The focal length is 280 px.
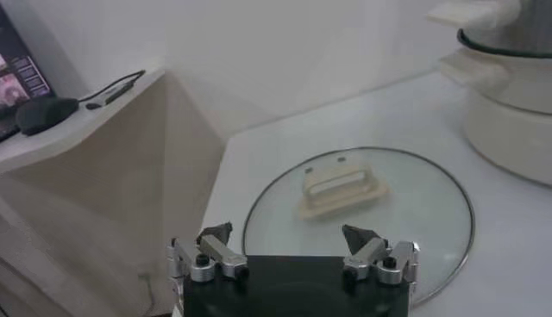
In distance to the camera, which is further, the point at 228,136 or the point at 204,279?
the point at 228,136

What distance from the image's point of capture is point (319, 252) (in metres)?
0.335

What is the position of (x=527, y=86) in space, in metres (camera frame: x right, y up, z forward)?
(0.234, 0.068, 0.262)

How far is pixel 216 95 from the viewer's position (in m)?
0.659

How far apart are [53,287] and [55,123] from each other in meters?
0.816

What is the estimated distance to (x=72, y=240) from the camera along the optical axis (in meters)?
0.948

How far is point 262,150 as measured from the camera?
1.904 feet

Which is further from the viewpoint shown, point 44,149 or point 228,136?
point 228,136

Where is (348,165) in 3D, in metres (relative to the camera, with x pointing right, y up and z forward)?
(0.088, -0.007, 0.349)

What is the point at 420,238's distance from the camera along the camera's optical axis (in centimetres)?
30.6

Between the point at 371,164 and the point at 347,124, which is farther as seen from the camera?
the point at 347,124

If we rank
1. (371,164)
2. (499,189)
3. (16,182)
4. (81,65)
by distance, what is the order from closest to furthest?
(499,189)
(371,164)
(81,65)
(16,182)

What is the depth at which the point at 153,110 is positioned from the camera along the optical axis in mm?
683

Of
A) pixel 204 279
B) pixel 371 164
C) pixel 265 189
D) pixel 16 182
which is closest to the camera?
pixel 204 279

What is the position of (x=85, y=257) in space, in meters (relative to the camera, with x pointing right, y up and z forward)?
(-0.678, -0.345, 0.995)

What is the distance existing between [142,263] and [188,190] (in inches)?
15.94

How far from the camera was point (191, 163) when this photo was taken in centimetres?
76.4

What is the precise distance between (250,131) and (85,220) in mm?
644

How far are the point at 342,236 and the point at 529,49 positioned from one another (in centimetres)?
25.5

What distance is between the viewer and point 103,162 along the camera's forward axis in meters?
0.769

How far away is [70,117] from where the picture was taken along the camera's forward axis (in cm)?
44.7

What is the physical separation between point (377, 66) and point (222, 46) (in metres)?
0.336

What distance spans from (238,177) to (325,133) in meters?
0.187
